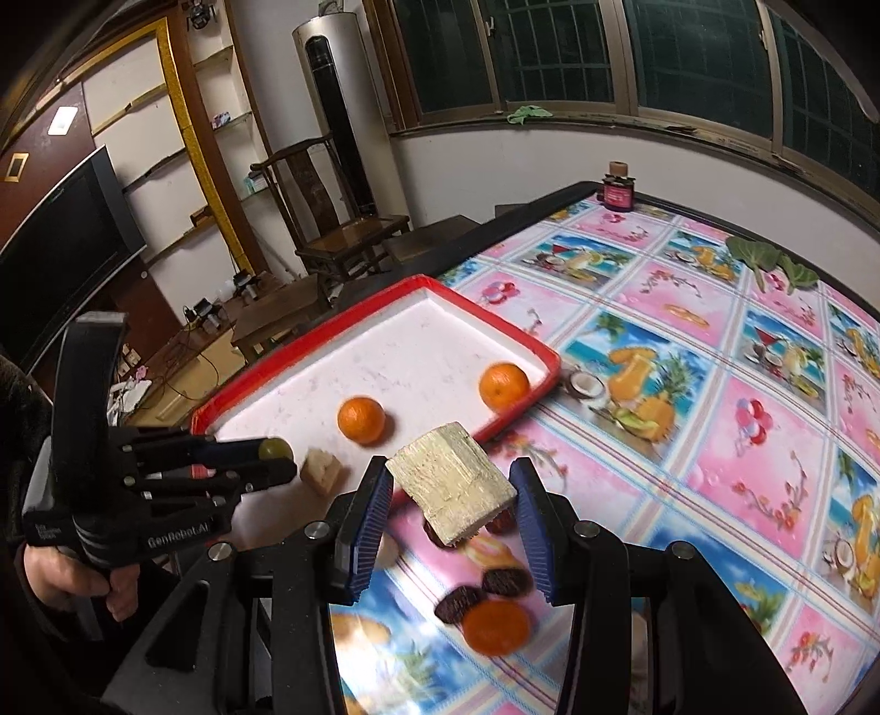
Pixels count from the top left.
> Let's figure out how wide the orange at column 358, row 418 is.
I'd put it at 37 mm.
> Using depth, how far is the orange at column 358, row 418 from the dark round fruit at column 460, row 599?
Best guess: 139 mm.
> Estimate depth: the tray.
About 322 mm from the camera.
